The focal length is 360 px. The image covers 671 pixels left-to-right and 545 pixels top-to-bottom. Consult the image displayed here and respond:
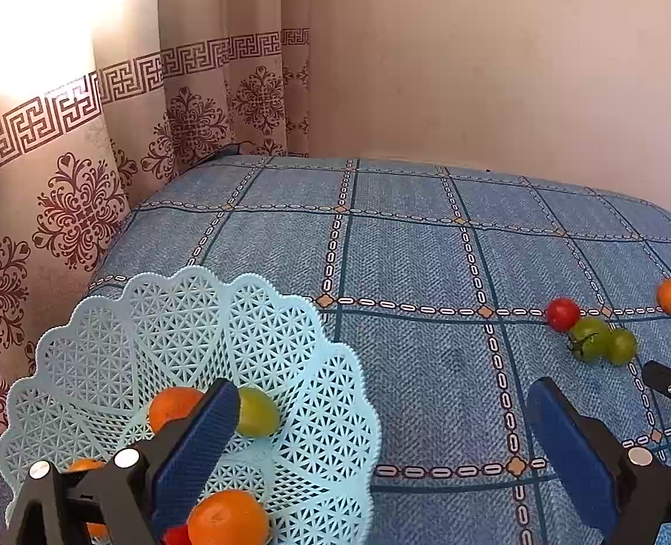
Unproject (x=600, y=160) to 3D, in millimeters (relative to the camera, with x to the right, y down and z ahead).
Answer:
(873, -390, 925)

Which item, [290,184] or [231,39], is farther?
[231,39]

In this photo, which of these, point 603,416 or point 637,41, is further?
point 637,41

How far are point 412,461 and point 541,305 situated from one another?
179mm

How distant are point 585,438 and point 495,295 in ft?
0.746

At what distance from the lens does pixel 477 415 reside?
0.201 meters

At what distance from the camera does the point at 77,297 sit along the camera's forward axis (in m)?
0.344

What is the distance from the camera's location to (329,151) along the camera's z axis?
1.120 meters

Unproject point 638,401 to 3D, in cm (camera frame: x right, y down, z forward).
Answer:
(22.6, 9.8, 18.7)

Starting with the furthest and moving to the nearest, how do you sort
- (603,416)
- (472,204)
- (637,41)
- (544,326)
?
(637,41)
(472,204)
(544,326)
(603,416)

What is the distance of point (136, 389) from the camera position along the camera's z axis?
0.671 ft

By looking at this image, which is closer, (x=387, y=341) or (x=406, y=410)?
(x=406, y=410)

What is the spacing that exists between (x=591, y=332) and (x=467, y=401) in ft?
0.358

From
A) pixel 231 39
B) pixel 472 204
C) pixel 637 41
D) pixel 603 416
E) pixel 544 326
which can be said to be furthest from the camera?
pixel 637 41

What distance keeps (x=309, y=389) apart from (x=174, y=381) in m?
0.097

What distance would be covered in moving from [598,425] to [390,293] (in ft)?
0.705

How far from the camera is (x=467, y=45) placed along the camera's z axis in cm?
83.0

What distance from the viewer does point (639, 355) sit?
0.219m

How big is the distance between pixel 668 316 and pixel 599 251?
0.112 metres

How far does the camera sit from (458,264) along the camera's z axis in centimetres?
30.8

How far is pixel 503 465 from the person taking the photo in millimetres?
173

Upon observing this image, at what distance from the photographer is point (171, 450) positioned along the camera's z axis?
74 mm

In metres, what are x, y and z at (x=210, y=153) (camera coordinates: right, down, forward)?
(-0.200, -0.186, 0.524)
